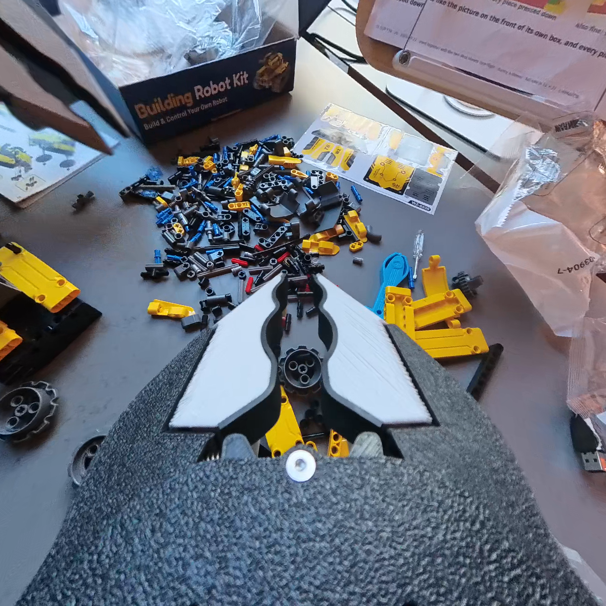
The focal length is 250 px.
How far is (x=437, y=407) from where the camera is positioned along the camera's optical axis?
0.222 ft

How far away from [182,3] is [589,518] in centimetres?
63.7

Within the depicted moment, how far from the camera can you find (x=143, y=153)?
302 millimetres

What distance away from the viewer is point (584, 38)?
239 mm

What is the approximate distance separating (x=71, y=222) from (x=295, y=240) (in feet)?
0.744

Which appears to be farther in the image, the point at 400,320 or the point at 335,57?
the point at 335,57

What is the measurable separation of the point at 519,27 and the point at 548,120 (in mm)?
93

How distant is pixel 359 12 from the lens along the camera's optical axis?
28.9cm

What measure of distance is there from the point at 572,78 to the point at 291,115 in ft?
0.989

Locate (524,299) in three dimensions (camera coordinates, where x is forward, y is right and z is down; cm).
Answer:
(25.5, 22.2, -0.4)

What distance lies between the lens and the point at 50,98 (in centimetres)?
19.9

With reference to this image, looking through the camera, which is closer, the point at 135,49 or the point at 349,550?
the point at 349,550

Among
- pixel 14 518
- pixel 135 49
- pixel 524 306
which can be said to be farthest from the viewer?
pixel 135 49

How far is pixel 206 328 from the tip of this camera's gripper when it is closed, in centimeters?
11.5

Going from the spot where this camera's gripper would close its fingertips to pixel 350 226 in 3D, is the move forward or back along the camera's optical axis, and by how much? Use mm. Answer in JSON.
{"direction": "forward", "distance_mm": 124}

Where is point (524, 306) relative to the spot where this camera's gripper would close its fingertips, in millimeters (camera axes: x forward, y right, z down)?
(99, 219, 18)

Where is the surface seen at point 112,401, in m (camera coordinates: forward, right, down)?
(0.194, -0.146, 0.075)

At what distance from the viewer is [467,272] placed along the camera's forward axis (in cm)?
26.4

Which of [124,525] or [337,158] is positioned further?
[337,158]

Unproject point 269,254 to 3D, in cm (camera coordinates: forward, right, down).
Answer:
(25.2, -3.3, -4.8)

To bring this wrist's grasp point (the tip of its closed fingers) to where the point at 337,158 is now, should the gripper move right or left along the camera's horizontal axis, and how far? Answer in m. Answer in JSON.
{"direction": "right", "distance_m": 0.044}

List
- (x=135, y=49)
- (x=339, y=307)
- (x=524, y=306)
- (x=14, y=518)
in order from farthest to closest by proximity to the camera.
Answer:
(x=135, y=49) > (x=524, y=306) > (x=14, y=518) > (x=339, y=307)

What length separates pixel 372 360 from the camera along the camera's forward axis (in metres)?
0.082

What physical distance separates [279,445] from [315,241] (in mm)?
184

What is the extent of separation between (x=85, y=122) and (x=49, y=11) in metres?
0.346

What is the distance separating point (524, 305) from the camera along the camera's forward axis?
0.826ft

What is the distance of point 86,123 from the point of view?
0.215 meters
